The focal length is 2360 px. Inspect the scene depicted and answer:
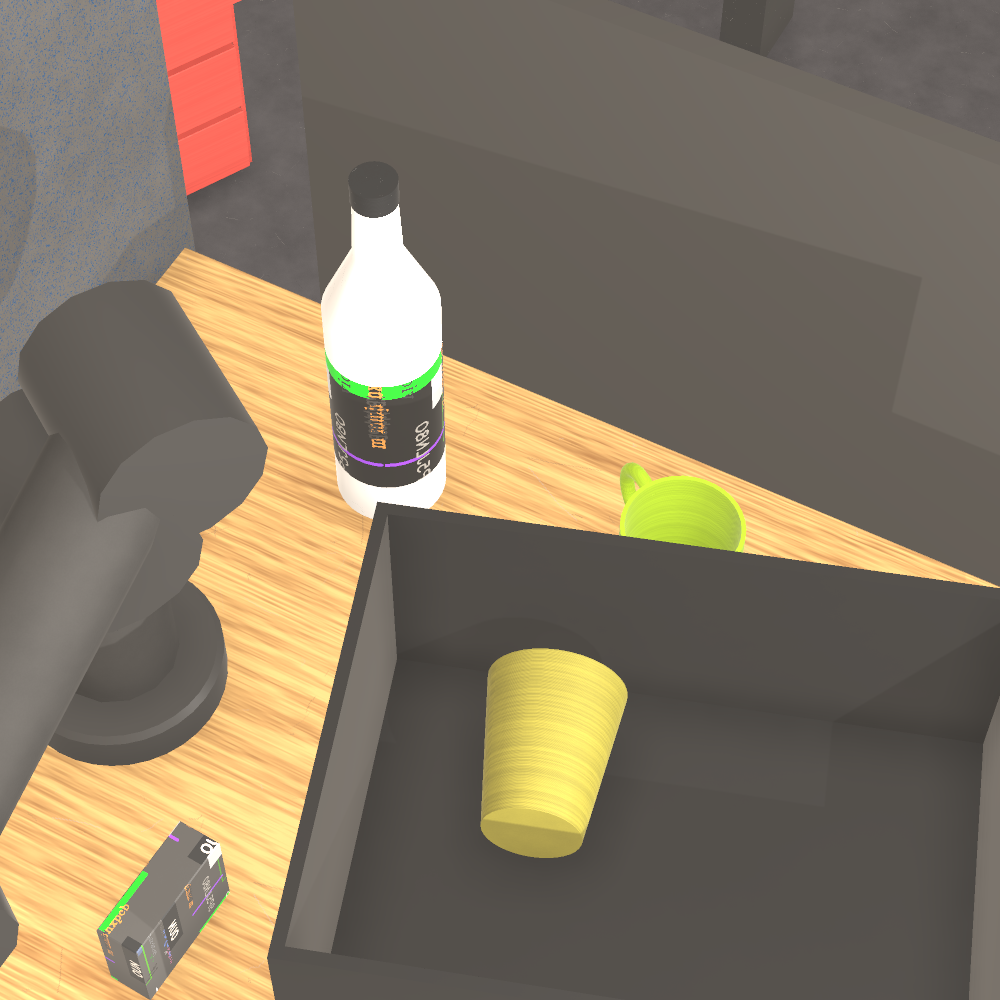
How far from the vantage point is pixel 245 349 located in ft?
5.60

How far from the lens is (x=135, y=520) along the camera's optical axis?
4.337ft

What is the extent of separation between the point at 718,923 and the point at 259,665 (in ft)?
1.14

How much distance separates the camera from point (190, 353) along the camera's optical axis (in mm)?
1327

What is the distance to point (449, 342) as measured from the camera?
205.6 cm

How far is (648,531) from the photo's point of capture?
1585 millimetres

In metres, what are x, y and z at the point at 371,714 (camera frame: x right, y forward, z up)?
(-0.080, 1.467, -0.133)

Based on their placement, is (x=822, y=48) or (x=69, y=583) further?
(x=822, y=48)

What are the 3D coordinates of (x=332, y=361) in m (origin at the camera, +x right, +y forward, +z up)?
(-0.107, 1.503, 0.088)

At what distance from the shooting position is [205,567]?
159.8 cm

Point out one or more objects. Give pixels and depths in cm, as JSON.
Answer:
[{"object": "cup", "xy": [546, 748], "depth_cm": 142.2}, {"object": "box", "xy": [164, 910], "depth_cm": 137.8}]

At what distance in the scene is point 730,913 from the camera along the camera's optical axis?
4.752 feet

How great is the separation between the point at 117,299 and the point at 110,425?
8.4 centimetres

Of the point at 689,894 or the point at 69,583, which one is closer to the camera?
the point at 69,583

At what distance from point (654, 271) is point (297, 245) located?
102.5cm

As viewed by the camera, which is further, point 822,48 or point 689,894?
point 822,48

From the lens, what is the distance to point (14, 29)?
1429mm

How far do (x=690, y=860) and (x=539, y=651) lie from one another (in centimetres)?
16.2
